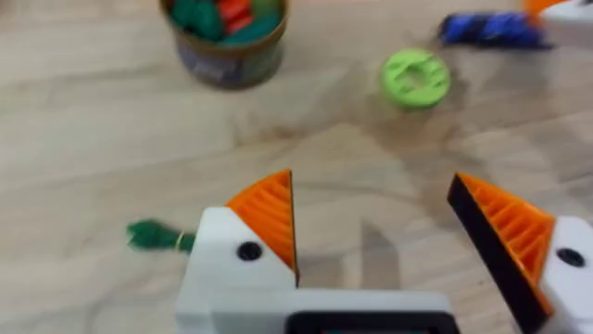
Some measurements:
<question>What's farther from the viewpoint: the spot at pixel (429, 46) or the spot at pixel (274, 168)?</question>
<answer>spot at pixel (429, 46)</answer>
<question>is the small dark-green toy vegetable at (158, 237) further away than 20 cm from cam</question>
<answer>Yes</answer>
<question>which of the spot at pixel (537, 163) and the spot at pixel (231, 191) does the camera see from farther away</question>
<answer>spot at pixel (537, 163)</answer>
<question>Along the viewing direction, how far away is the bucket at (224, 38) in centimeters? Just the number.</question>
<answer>37.6</answer>
